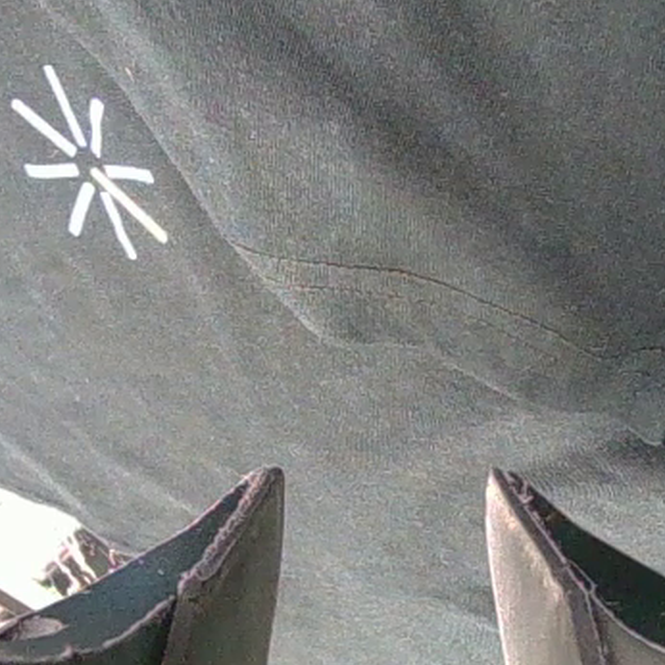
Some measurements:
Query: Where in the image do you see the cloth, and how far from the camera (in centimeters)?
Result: [443, 204], 13.5 cm
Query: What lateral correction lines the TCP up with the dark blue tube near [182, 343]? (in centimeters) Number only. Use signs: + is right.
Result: dark blue tube not visible
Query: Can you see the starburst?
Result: yes
